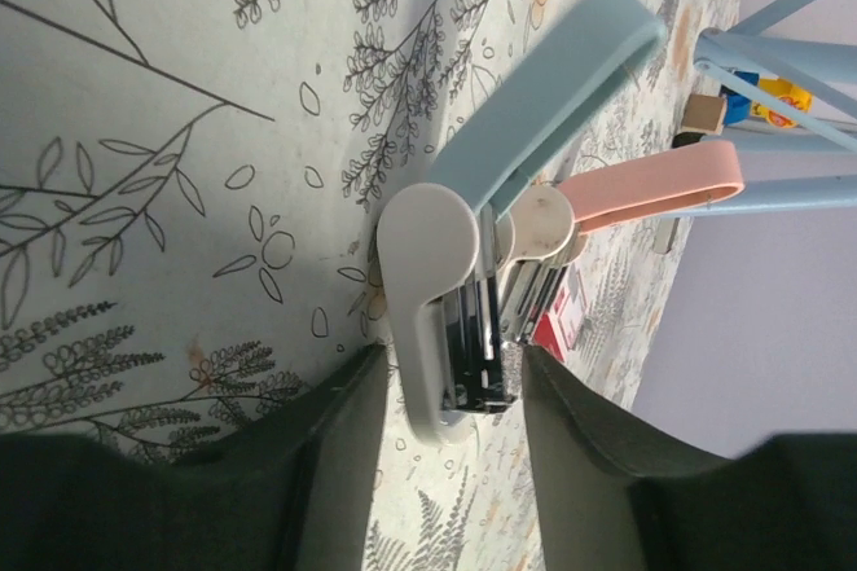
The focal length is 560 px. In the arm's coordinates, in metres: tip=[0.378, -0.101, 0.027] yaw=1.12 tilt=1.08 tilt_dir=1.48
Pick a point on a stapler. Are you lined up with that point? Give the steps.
Stapler: pixel (427, 240)
Going straight down, the gripper lands at: (454, 349)
Gap right in the image ≈ -0.006 m
Gap up in the image ≈ 0.035 m
Image right, in the arm's axes = (cos(yaw), sin(yaw)) = (cos(1.12), sin(1.12)) = (0.436, 0.900)
Image up, in the arm's axes = (-sin(yaw), cos(yaw)) = (-0.900, 0.436)
Move = gap right * image right + gap up * image up = -0.006 * (0.436, 0.900) + 0.035 * (-0.900, 0.436) = (-0.034, 0.010) m
New position = tip + move = (0.378, -0.101) + (-0.034, 0.010) = (0.344, -0.091) m
Distance to move = sqrt((-0.034)^2 + 0.010^2) = 0.035 m
Lined up (within 0.02 m)? 0.035 >= 0.02, so no
